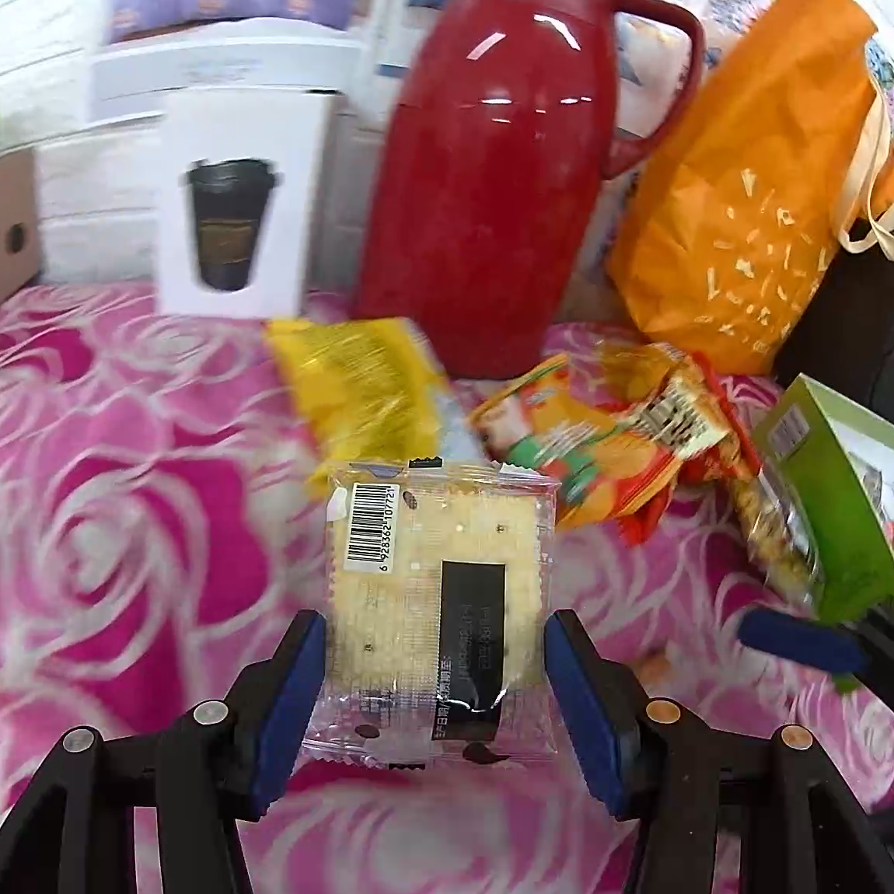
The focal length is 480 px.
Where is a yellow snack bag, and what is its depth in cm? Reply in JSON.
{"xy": [371, 389], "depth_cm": 17.3}
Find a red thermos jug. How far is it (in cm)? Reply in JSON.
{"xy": [501, 150], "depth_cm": 19.6}
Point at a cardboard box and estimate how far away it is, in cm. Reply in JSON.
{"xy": [816, 438], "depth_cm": 24.0}
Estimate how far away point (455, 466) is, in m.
0.14
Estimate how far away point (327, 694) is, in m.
0.12
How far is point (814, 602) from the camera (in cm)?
21.6
